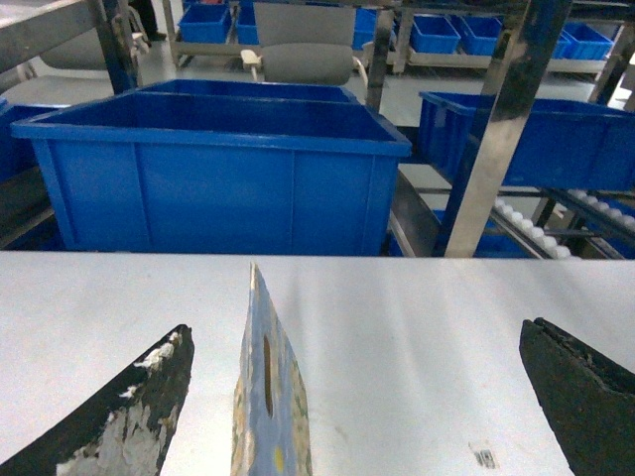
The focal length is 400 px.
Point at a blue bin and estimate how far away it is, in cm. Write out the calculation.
Location: (149, 173)
Edges: (42, 169), (395, 178)
Apparent size = sqrt((395 - 42)^2 + (178 - 169)^2) = 353 px
Real size ≈ 43.3 cm
Distance from the camera = focal length * real size / apparent size = 400 * 43.3 / 353 = 49.1 cm
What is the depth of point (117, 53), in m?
0.945
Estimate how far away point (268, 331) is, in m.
0.237
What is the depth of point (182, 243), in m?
0.535
